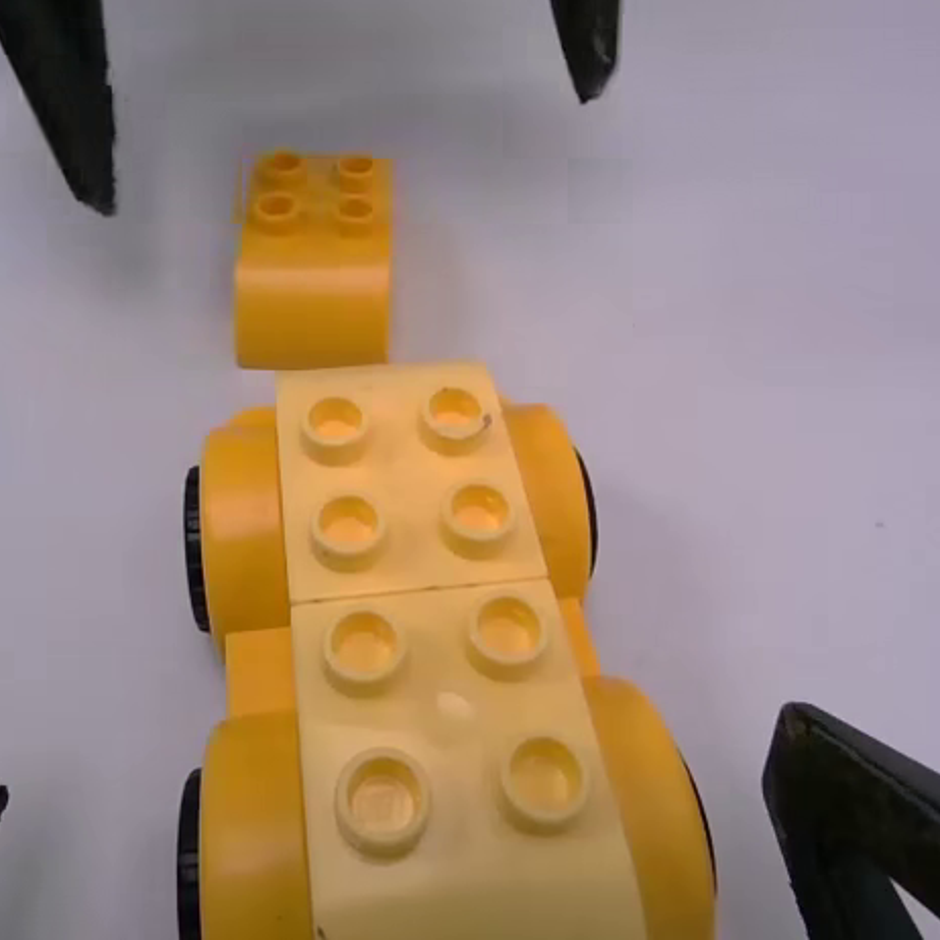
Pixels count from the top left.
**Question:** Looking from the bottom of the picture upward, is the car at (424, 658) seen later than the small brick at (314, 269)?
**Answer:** no

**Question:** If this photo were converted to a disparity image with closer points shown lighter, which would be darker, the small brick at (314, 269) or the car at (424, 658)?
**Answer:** the small brick

